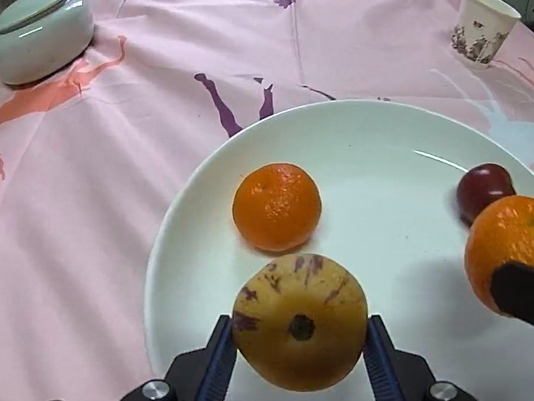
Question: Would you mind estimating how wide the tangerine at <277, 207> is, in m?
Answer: 0.044 m, roughly.

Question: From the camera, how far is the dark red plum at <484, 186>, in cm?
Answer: The depth is 18.6 cm.

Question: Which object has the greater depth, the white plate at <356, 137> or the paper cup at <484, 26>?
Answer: Probably the paper cup.

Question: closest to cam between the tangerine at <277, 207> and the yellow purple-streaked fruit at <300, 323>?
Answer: The yellow purple-streaked fruit is closer.

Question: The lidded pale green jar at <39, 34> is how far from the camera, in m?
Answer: 0.250 m, roughly.

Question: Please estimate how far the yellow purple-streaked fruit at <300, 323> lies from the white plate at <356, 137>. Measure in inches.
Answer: About 6.1 in.

